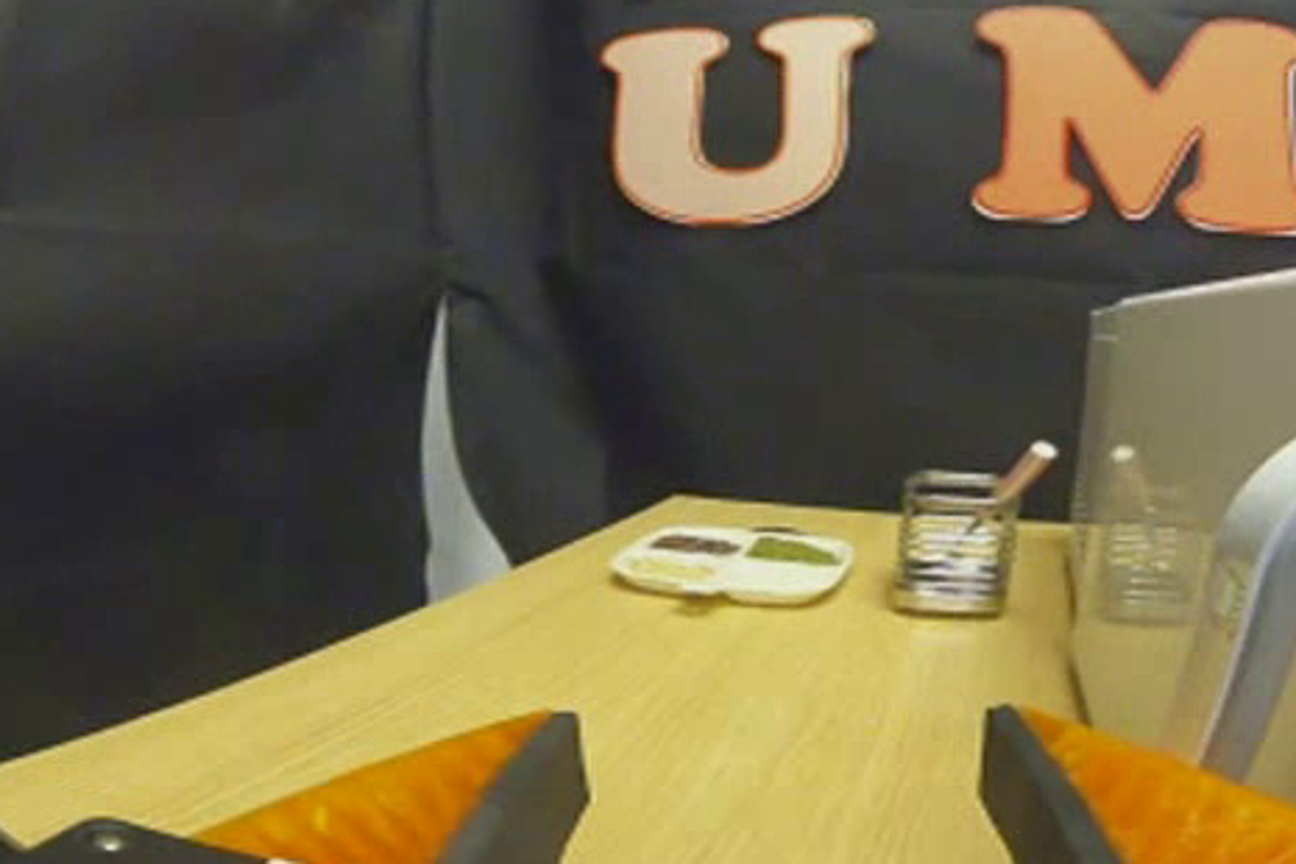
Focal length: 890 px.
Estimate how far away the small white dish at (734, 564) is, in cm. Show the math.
Real size: about 17.1 cm
Opposite edges: (611, 563), (851, 570)
Size in the image = sqrt((851 - 611)^2 + (570 - 563)^2) = 240 px
Depth = focal length * real size / size in the image = 890 * 17.1 / 240 = 63.4 cm
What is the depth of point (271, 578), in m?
0.845
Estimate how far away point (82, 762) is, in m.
0.262
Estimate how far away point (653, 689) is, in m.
0.431
